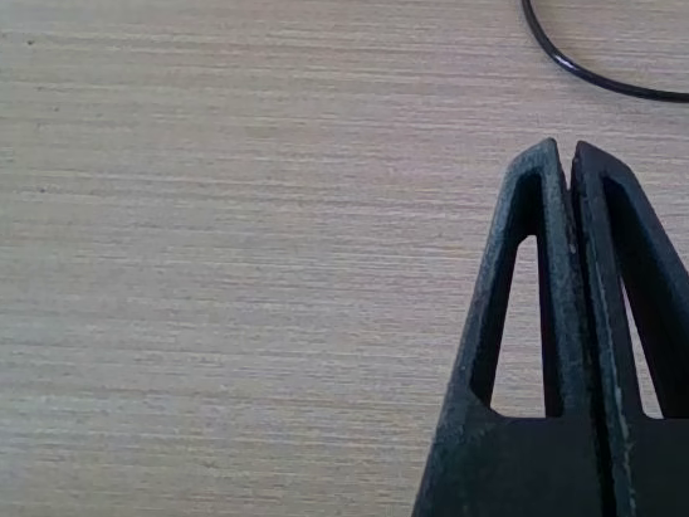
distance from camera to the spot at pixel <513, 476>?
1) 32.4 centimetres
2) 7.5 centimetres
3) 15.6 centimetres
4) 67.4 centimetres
2
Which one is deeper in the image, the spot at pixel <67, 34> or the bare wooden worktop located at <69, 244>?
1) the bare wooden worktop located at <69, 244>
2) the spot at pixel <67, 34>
2
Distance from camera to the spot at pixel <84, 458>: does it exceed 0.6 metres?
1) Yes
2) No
2
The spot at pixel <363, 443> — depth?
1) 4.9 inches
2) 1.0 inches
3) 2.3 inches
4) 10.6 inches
4
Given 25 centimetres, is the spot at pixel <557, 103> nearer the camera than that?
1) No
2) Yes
1
